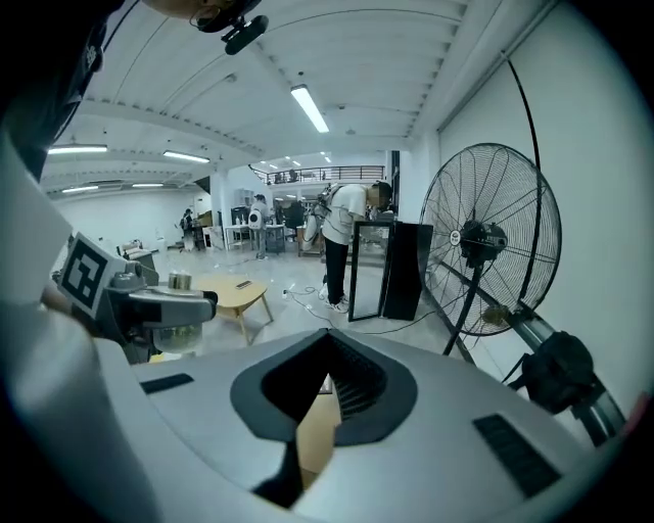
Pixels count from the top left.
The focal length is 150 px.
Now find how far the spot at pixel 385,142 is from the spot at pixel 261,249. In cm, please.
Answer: They're about 410.6 centimeters apart.
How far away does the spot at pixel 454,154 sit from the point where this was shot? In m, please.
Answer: Close to 1.623 meters.
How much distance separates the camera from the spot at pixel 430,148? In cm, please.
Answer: Estimated at 205.5 centimeters.
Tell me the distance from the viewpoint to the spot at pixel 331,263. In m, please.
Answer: Estimated at 1.654 meters.
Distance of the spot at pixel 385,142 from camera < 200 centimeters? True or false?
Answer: false
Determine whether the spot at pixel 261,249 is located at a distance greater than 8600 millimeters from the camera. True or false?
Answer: false
